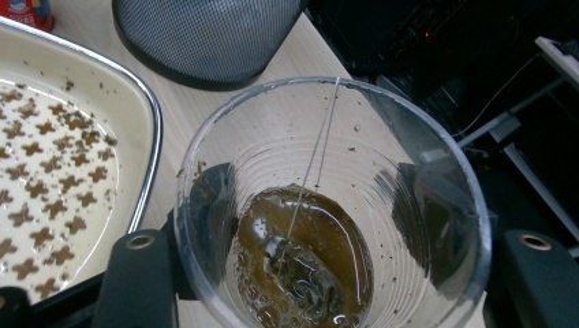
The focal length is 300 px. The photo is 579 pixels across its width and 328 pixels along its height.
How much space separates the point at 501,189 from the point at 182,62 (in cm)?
114.7

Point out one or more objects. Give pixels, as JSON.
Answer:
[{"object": "cup", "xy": [355, 157]}]

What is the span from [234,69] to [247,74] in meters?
0.026

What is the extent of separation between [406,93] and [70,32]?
1957 millimetres

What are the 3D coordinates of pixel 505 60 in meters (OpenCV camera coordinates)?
(1.214, -0.576, 1.648)

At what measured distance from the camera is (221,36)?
0.289 meters

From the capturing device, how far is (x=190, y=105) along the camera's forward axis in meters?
0.319

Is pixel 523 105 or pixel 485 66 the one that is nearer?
pixel 523 105

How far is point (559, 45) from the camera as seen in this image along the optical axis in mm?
1108

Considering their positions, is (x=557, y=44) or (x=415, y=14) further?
(x=415, y=14)

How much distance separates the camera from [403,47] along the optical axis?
1.905m

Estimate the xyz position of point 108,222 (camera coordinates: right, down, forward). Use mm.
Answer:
(-81, 26, 133)

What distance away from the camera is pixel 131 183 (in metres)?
0.141

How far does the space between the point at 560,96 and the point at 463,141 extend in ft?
1.695

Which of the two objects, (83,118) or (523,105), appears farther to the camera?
(523,105)

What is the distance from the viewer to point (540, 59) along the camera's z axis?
1.442 meters

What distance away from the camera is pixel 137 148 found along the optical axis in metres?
0.146

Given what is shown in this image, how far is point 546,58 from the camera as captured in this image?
1.078 m
